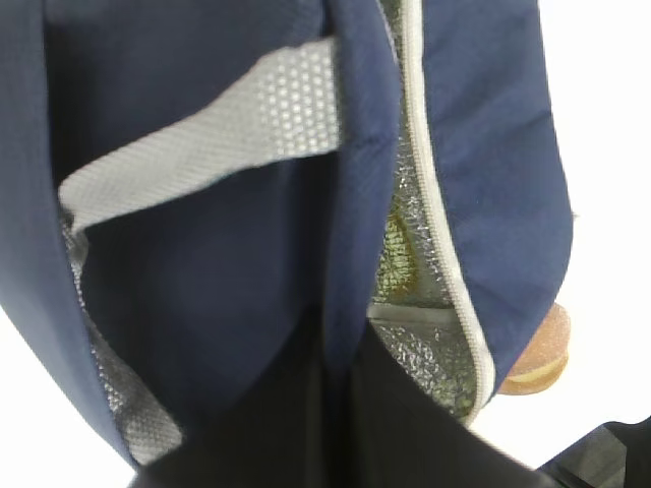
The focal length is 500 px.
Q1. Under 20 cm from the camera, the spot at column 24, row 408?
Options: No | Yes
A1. No

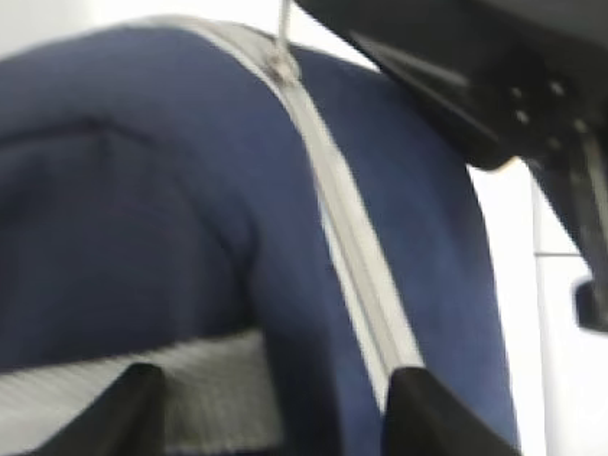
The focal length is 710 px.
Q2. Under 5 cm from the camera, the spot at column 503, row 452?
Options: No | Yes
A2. No

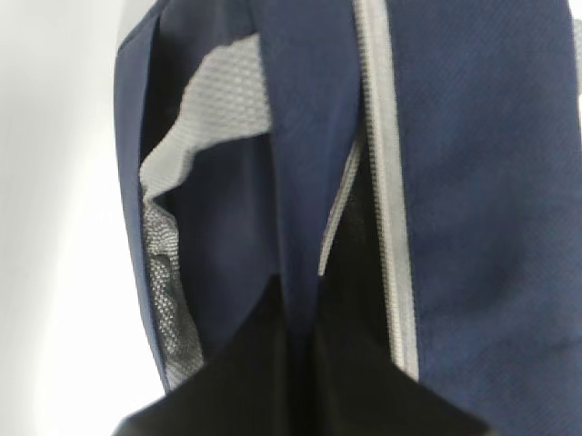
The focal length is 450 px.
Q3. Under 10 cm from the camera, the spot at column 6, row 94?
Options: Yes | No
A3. No

